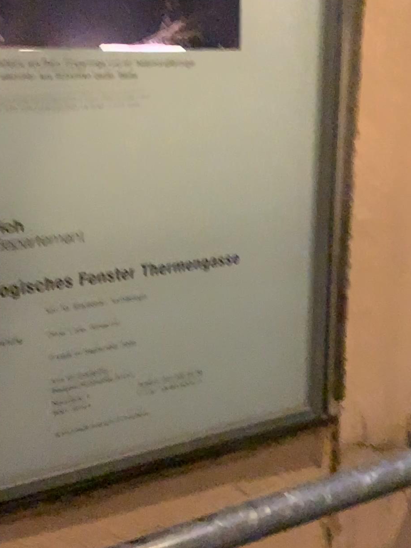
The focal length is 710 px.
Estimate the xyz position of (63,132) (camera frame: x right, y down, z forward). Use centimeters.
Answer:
(-13, -13, 66)

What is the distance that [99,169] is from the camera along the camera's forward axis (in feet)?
2.25

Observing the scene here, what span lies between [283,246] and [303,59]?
0.66 ft

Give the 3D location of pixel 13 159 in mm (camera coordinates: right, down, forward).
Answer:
(-174, -104, 651)

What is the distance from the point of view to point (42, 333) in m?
0.71

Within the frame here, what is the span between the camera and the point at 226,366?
2.66 feet

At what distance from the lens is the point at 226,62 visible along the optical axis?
2.33 feet

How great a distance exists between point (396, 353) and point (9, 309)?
1.62 feet

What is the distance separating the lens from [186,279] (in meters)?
0.76

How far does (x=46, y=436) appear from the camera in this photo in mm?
742

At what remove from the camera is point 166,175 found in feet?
2.35

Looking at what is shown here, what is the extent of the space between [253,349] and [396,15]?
16.0 inches

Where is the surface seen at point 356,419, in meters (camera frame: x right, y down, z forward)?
(0.20, 0.19, 0.92)

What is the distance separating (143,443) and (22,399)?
15 cm

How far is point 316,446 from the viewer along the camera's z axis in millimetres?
914

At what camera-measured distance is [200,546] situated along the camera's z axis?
2.48ft

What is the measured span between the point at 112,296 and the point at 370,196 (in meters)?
0.32
